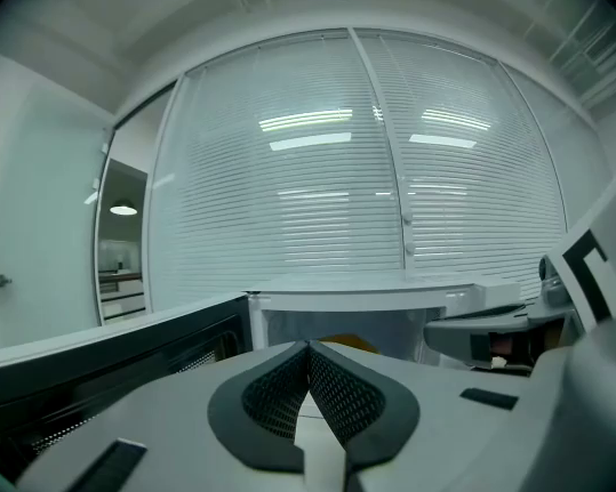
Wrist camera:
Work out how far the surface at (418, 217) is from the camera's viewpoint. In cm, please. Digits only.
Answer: 49.6
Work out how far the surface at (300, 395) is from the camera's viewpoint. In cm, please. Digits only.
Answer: 8.8
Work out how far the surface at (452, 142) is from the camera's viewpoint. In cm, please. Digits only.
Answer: 49.5
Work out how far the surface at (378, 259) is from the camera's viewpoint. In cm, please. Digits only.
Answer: 52.6
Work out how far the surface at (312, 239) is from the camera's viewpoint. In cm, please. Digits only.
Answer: 56.9
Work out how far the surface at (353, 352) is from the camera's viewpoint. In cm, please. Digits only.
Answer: 8.7
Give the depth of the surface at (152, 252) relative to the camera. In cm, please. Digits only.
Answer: 69.7
